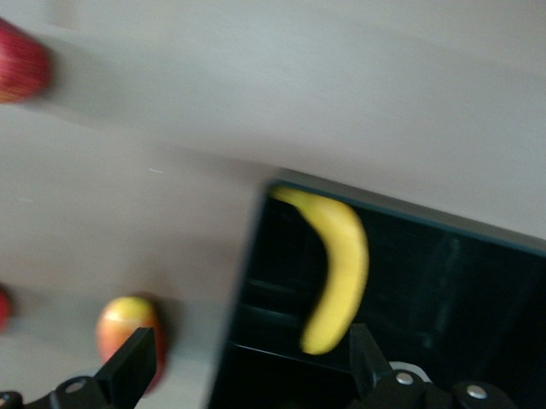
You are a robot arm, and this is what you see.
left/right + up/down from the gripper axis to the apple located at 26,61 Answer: left: 19.1 cm and up: 17.1 cm
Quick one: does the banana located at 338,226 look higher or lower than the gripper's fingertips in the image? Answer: higher
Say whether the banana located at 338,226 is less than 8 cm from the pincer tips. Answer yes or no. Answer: no
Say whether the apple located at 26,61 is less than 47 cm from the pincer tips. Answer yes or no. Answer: yes
